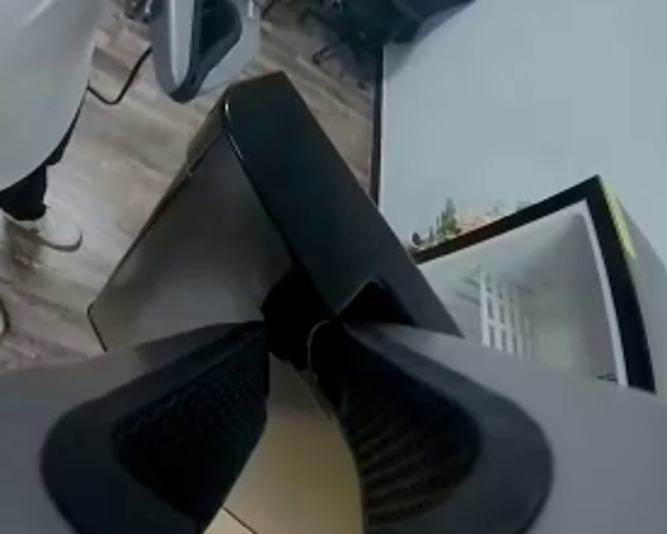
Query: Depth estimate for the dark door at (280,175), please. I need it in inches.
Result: Approximately 4.3 inches.
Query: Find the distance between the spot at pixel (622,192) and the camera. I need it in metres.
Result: Approximately 0.956 metres.
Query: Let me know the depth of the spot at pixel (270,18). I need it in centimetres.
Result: Approximately 184.8 centimetres.
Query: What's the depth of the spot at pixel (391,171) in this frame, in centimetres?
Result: Approximately 190.5 centimetres.
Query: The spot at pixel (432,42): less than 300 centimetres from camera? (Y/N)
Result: Y.
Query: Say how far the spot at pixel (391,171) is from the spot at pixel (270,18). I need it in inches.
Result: Approximately 47.5 inches.
